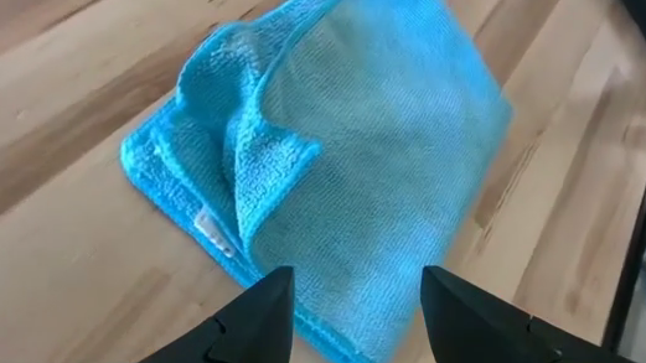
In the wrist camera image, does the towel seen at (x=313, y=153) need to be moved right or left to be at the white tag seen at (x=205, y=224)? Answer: left
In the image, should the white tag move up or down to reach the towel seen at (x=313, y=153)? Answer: up
